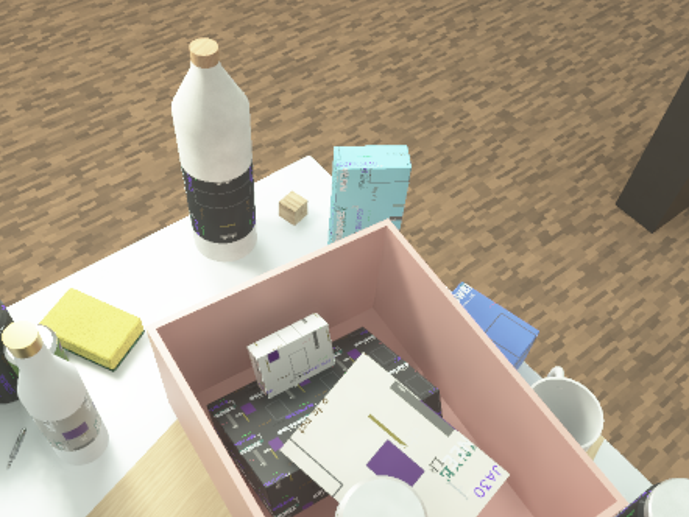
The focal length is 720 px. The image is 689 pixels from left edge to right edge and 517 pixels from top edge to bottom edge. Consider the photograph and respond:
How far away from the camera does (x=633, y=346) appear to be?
5.915 feet

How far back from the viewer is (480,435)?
83.3 centimetres

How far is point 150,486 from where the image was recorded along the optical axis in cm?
79.5

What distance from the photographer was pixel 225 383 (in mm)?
879

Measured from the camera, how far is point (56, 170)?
204.9 cm

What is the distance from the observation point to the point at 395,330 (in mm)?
931

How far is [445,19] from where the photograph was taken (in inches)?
103.29

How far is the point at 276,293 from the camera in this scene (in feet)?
2.650

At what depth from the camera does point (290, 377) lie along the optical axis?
79.8 cm
